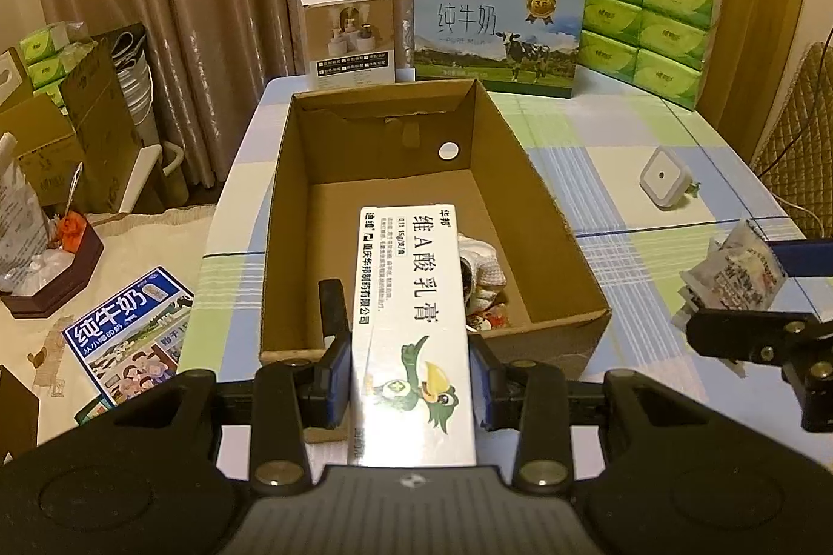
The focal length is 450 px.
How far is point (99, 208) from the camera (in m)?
0.979
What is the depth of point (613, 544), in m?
0.043
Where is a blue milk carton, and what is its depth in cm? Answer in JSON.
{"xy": [497, 29], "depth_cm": 65.8}
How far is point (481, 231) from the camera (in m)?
0.494
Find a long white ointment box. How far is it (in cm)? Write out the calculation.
Position in the image: (408, 321)
Edge pixels: (352, 336), (467, 334)
Apparent size = √((467 - 352)² + (336 - 334)²) = 115 px
True size ≈ 3.7 cm
Depth = focal length · true size / apparent size = 450 · 3.7 / 115 = 14.5 cm
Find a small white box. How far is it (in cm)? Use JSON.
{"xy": [351, 29], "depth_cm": 60.9}
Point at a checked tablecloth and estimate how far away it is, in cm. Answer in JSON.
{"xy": [635, 139], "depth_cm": 63.6}
